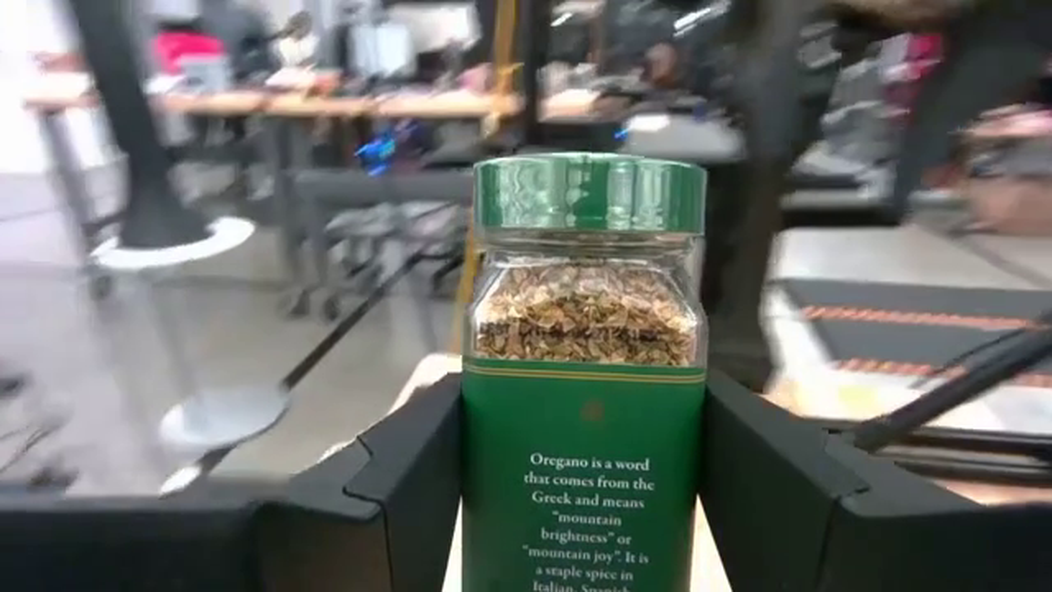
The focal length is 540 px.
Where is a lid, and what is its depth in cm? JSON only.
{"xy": [567, 189], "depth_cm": 8.5}
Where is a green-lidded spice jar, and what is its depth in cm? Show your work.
Pixel: (585, 336)
Edges: (464, 372), (704, 373)
Apparent size = sqrt((704 - 464)^2 + (373 - 372)^2) = 240 px
Real size: about 4.0 cm
Distance from the camera = focal length * real size / apparent size = 540 * 4.0 / 240 = 9.0 cm
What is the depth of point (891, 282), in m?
2.96
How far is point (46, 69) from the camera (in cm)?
287.0
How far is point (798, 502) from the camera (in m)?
0.07
